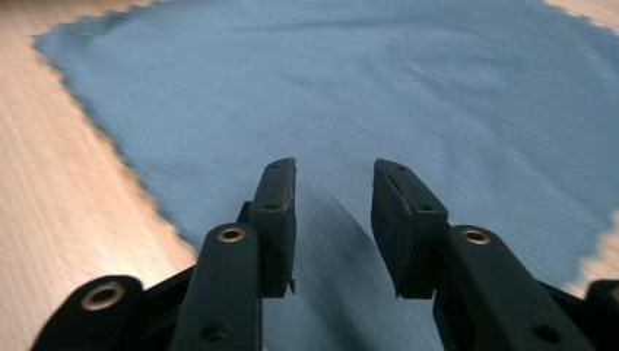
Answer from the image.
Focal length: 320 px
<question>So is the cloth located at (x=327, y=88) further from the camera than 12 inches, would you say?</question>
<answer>no</answer>
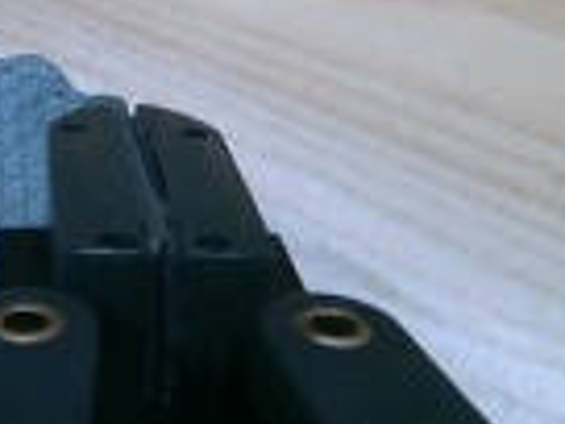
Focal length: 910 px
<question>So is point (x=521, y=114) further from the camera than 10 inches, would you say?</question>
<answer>no</answer>
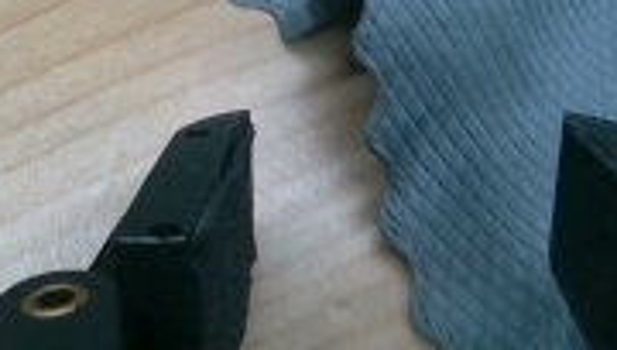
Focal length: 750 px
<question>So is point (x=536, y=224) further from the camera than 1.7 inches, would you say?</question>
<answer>yes</answer>
